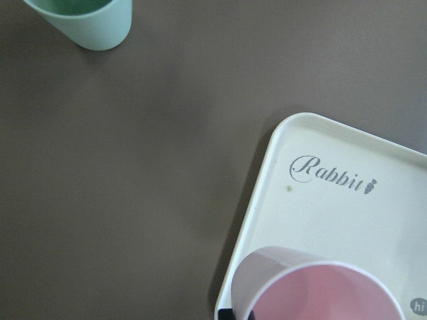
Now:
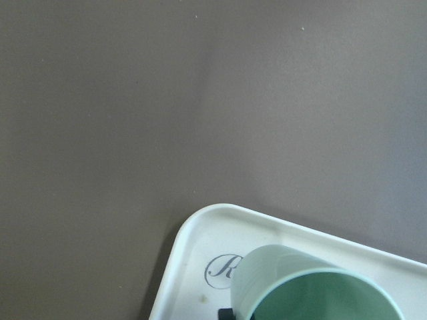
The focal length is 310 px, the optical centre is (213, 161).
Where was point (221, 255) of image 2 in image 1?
[302, 156]
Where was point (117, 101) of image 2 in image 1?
[221, 34]
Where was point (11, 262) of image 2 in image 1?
[147, 154]
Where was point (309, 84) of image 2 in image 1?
[370, 22]
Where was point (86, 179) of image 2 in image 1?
[200, 94]
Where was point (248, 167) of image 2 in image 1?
[322, 88]
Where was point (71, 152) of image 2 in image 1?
[189, 72]
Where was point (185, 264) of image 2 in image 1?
[275, 161]
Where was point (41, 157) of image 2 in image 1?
[167, 76]
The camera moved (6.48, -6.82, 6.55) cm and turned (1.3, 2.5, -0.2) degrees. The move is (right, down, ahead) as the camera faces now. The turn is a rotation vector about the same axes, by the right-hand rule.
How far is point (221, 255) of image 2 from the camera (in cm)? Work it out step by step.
In image 1: (302, 156)
Lens distortion: small
Without the rotation = (302, 156) rotated by (-1.3, -2.5, 0.2) degrees = (288, 163)
Disparity in y = 163 - 255 = -92 px
Pixels from centre = 163 - 161 = 2 px
Depth = (focal length * move down - pixels from centre * move ahead) / disparity = (310 * (-6.82) - 2 * 6.55) / (-92) = (-2114.2 - 13.1) / (-92) = -2127.3 / (-92) = 23.1 cm
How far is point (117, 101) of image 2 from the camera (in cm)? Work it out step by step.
In image 1: (221, 34)
Lens distortion: small
Without the rotation = (221, 34) rotated by (-1.3, -2.5, 0.2) degrees = (208, 42)
Disparity in x = 208 - 117 = 91 px
Pixels from centre = 208 - 213 = -5 px
Depth = (focal length * move right - pixels from centre * move ahead) / disparity = (310 * 6.48 - (-5) * 6.55) / 91 = (2008.8 - (-32.75)) / 91 = 2041.55 / 91 = 22.4 cm
